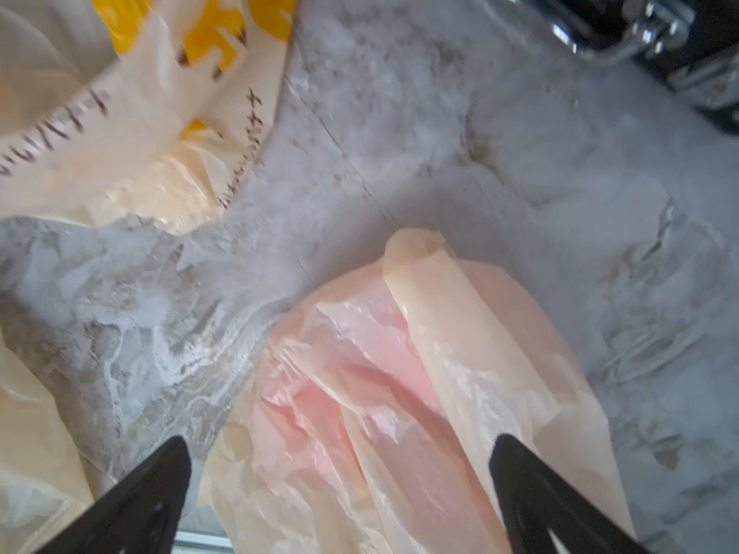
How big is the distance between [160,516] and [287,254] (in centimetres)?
17.4

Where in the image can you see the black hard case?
[730, 24]

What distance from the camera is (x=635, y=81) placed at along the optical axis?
21.1 centimetres

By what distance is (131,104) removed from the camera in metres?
0.130

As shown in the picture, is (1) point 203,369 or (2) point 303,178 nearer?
(2) point 303,178

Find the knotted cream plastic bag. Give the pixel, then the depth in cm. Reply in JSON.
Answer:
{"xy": [456, 344], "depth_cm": 14.1}

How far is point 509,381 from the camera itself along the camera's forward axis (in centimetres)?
14.0

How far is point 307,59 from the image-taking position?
208 mm

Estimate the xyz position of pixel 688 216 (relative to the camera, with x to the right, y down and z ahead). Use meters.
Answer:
(0.212, -0.038, 0.228)

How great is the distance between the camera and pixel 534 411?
13.9 cm

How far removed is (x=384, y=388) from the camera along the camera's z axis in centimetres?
16.0

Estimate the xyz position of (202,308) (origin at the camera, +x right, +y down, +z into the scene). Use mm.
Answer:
(-137, 24, 243)

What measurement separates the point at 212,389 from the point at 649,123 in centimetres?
36.5

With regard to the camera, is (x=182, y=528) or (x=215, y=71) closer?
(x=215, y=71)

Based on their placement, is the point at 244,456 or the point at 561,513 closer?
the point at 561,513

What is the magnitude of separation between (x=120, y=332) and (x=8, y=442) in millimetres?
98

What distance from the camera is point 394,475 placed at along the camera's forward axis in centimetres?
15.0

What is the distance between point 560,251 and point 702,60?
0.110 metres

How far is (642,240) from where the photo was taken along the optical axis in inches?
9.08
